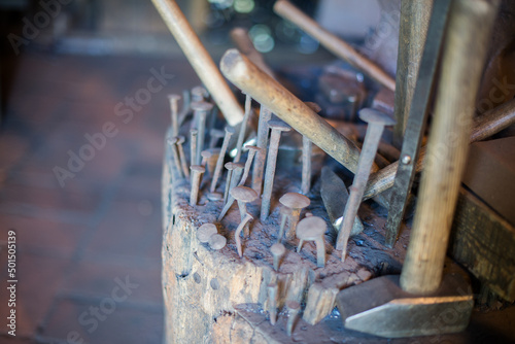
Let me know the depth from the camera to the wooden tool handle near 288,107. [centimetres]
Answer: 74.5
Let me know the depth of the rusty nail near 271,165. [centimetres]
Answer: 83.2
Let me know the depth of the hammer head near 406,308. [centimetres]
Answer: 74.1
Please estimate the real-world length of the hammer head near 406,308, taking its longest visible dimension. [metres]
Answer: 0.127
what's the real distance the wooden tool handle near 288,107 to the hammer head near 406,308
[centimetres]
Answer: 21.8
